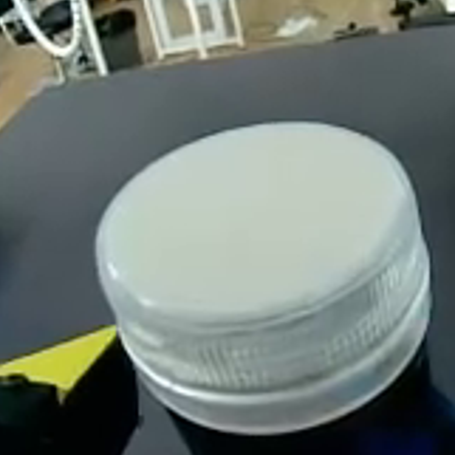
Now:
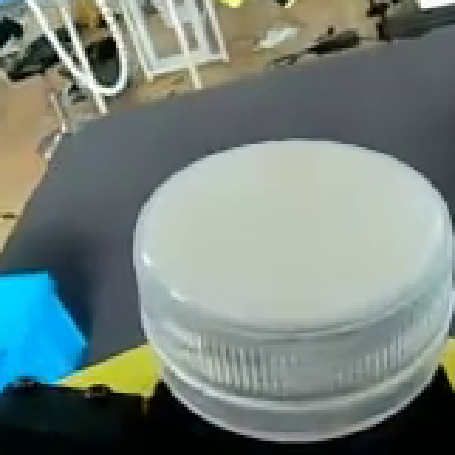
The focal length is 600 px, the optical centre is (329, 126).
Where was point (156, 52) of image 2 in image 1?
[170, 30]
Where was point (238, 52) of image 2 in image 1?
[255, 38]
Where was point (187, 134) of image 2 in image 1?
[149, 111]
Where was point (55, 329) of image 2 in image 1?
out of view
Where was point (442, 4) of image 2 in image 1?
out of view
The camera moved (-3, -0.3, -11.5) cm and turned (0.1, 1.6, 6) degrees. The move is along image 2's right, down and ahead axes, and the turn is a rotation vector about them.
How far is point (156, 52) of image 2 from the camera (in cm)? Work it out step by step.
Same point in image 1: (170, 30)
Lens distortion: too large to triangulate
Depth ~ 321.6 cm
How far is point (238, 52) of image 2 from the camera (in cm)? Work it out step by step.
Same point in image 1: (255, 38)
Lens distortion: small
With the camera's turn undone = (255, 38) rotated by (-0.1, -1.6, -6) degrees = (229, 48)
Disparity in x = 229 - 238 = -9 px, too small to triangulate
Depth ~ 310.9 cm
